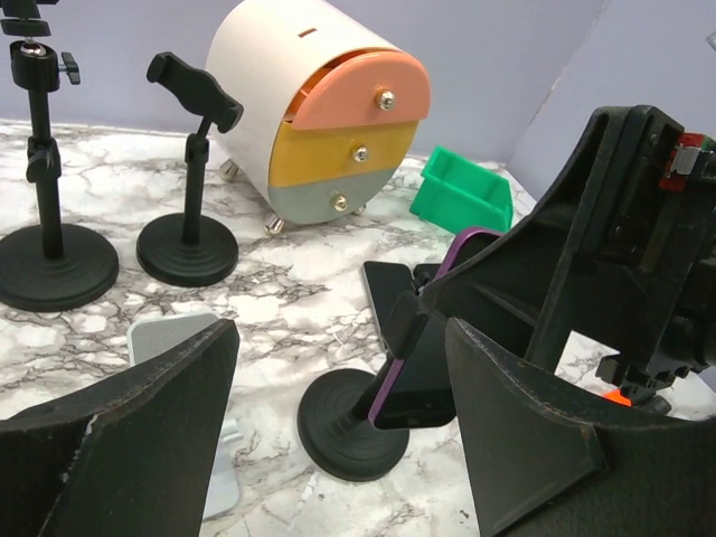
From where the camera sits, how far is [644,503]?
5.1cm

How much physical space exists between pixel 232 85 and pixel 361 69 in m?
0.15

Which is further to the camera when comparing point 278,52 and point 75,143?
point 75,143

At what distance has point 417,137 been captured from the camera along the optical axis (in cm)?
88.0

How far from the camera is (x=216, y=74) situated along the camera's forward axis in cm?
51.0

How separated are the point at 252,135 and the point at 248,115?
0.02 meters

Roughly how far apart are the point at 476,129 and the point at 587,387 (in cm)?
57.5

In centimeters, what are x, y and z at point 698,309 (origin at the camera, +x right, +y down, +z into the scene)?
(11.6, 1.2, 14.9)

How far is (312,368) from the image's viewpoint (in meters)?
0.46

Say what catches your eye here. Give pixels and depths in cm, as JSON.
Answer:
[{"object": "black phone stand", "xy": [351, 430], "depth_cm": 40.8}]

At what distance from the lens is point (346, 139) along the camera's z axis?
0.51 meters

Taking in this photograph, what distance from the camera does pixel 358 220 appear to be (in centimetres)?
67.0

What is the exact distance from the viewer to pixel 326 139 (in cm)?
48.7

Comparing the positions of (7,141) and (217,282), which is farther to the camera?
(7,141)

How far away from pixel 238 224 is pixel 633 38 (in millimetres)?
757

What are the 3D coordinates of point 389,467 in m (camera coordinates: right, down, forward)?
(0.026, 0.177, 0.401)

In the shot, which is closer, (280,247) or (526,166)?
(280,247)

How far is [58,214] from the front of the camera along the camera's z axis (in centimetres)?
40.0
